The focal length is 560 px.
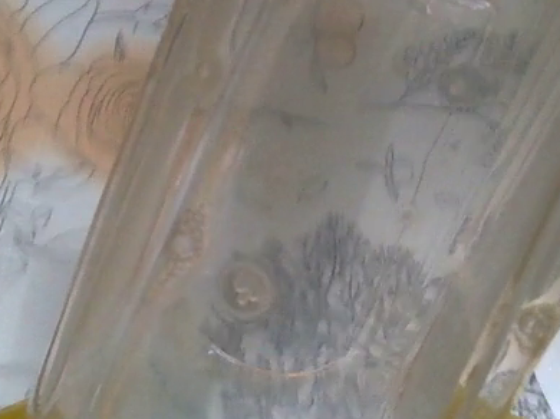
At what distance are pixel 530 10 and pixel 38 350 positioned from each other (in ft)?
0.441

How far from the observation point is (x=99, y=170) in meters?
0.122

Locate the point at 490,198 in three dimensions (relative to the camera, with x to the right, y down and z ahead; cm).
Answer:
(4.7, -0.2, 13.0)

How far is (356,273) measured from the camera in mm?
129

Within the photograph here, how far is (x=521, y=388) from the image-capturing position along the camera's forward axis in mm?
137

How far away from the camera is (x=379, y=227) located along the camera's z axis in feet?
0.422

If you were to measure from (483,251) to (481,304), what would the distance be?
0.49 inches

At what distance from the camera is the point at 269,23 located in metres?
0.123

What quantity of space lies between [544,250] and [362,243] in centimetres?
4.2

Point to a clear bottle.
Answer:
(335,236)

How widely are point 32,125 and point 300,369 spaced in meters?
0.083

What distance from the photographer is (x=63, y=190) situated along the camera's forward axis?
0.400ft

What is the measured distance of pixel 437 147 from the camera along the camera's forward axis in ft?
0.420

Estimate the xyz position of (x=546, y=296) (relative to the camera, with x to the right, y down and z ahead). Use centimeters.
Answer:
(6.1, 2.0, 13.5)

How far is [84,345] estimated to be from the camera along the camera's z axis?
0.125 meters
